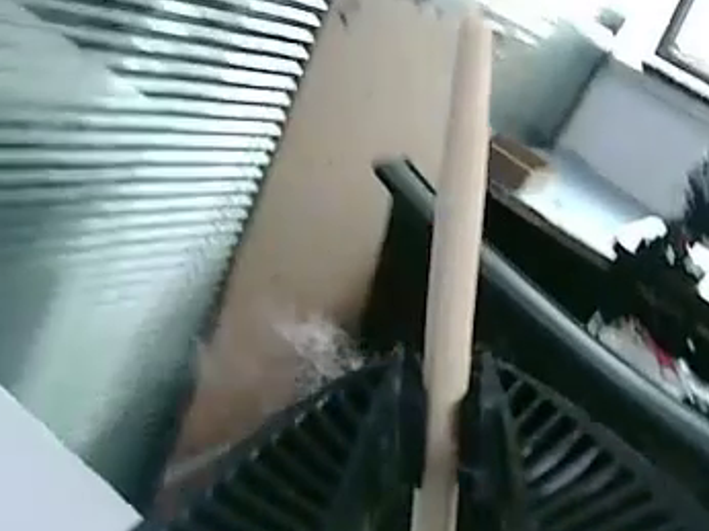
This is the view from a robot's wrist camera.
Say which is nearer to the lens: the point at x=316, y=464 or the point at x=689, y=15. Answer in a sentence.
Of the point at x=316, y=464 and the point at x=689, y=15, the lower depth value goes to the point at x=316, y=464.

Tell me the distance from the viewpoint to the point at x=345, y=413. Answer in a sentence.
Along the camera's viewing axis, the point at x=345, y=413 is 0.118 m out.

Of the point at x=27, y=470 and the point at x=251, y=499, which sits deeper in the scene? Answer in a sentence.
From the camera's viewpoint, the farther of the point at x=27, y=470 and the point at x=251, y=499 is the point at x=27, y=470.

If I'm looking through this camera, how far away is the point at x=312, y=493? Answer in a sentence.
The estimated depth of the point at x=312, y=493 from the camera is 0.105 m.

